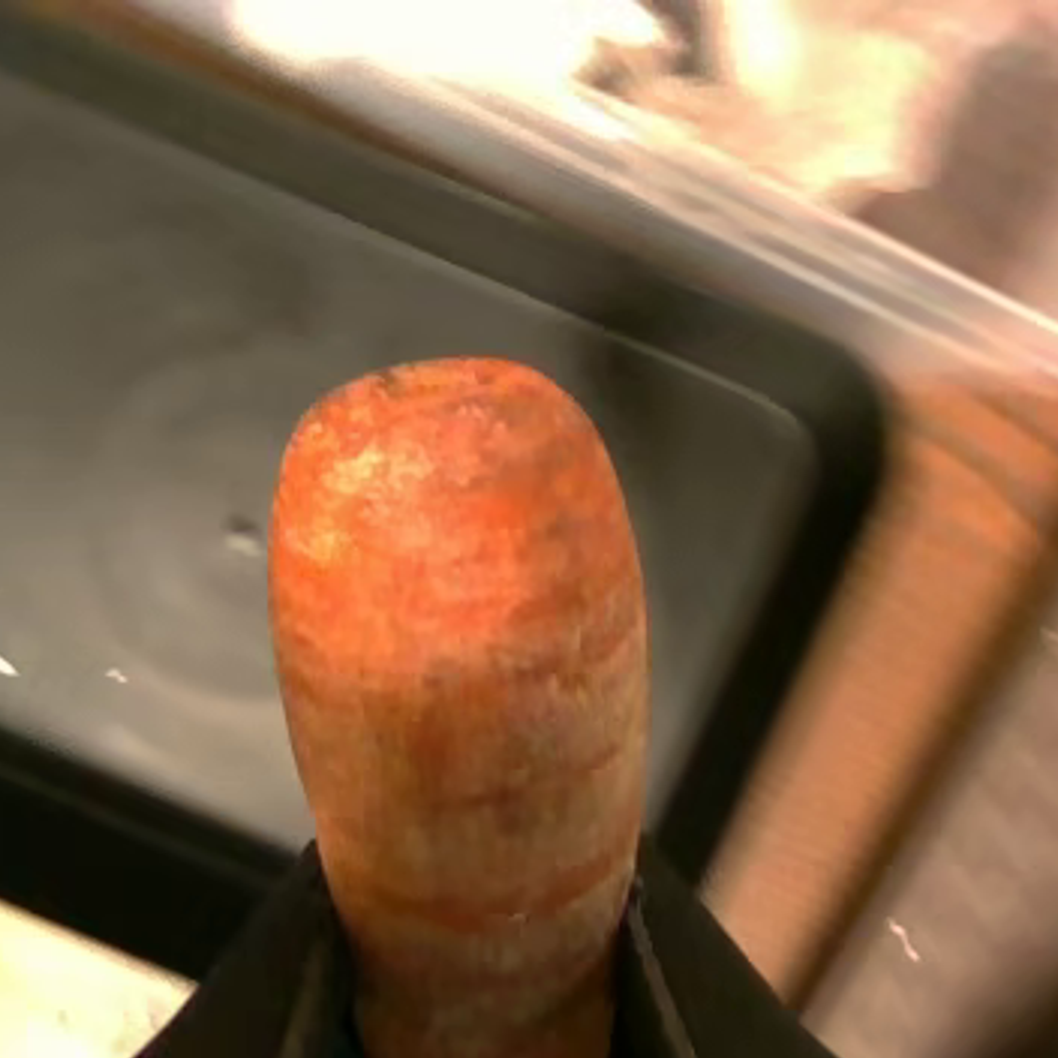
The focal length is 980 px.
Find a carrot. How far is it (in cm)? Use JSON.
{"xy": [455, 566], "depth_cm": 6.5}
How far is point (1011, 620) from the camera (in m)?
0.25
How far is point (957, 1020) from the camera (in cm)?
25.5
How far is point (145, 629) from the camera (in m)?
0.25
